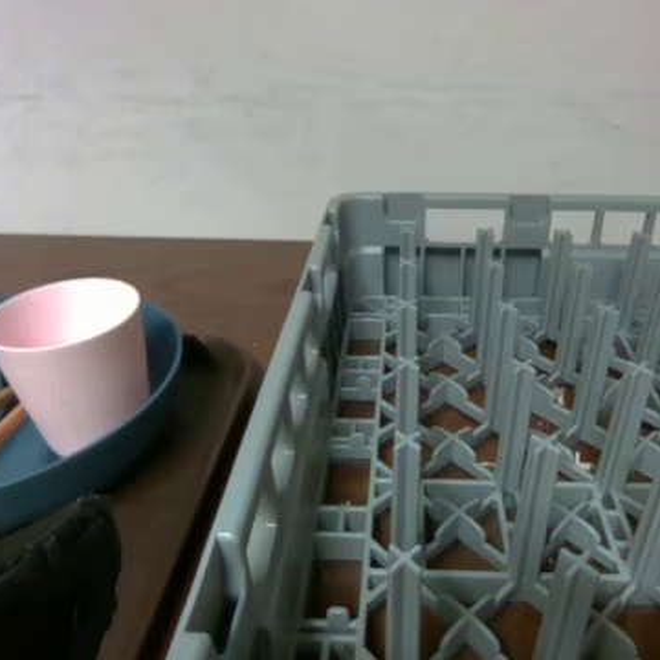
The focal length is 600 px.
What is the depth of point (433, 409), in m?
0.366
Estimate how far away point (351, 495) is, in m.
0.317
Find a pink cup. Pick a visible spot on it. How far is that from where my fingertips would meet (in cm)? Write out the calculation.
Where the fingertips would meet: at (392, 546), depth ≈ 9.5 cm
Pink cup: at (79, 374), depth ≈ 29.2 cm
Ahead = object depth − fingertip depth = 29.2 − 9.5 = 19.7 cm
Right of the fingertips ≈ -15.5 cm
Down from the fingertips ≈ -1.1 cm
Total distance = √(ahead² + right² + down²) = √(19.7² + (-15.5)² + (-1.1)²) = 25.1 cm
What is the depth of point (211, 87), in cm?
54.3
